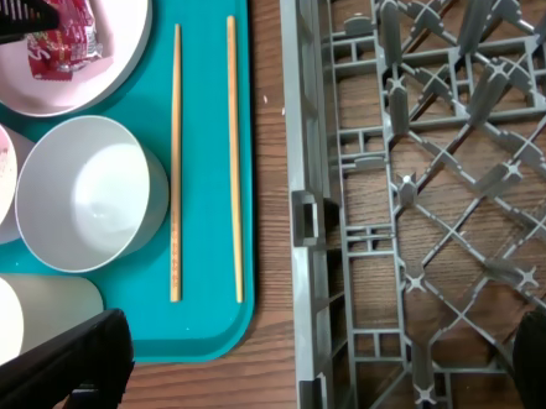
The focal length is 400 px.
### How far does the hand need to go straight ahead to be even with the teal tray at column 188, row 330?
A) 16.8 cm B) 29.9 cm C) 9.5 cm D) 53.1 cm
A)

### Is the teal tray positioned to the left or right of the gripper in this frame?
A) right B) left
B)

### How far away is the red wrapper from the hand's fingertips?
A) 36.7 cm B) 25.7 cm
A)

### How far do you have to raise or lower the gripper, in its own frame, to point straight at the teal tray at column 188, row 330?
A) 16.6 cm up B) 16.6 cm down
B)

